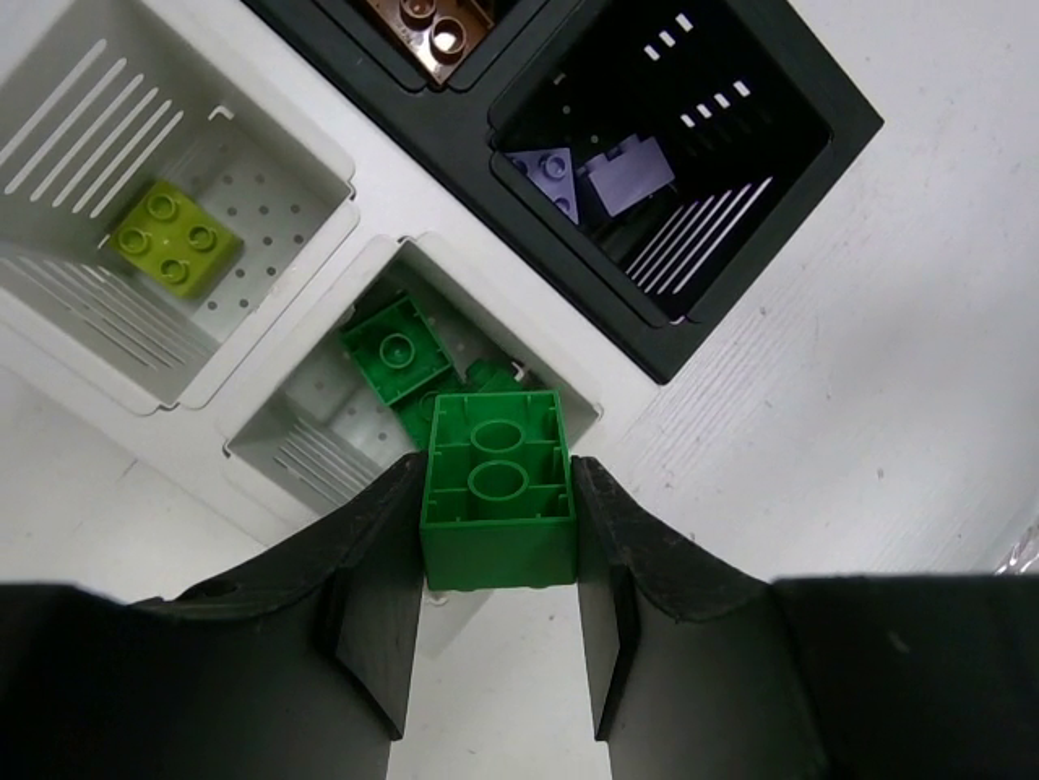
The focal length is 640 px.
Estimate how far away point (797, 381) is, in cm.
34.4
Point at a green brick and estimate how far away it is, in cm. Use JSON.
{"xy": [168, 236], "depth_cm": 23.2}
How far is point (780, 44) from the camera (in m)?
0.181
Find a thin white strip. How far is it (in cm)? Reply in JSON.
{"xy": [99, 47], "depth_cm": 16.4}
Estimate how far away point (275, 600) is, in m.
0.069
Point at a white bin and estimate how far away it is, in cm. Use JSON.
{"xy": [120, 101], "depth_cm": 18.8}
